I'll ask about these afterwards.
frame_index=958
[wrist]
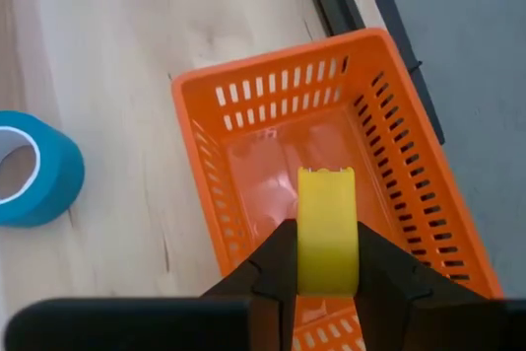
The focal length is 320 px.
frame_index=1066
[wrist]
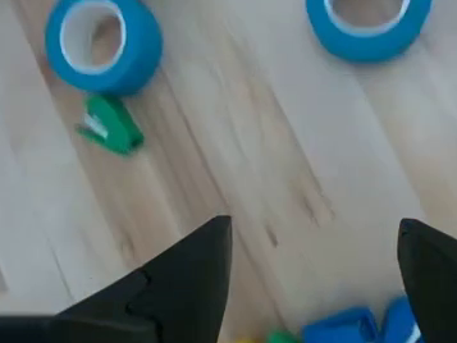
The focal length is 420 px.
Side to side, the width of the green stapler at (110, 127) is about 3.8 centimeters.
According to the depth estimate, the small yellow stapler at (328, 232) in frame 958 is 8.8 centimeters from the camera.
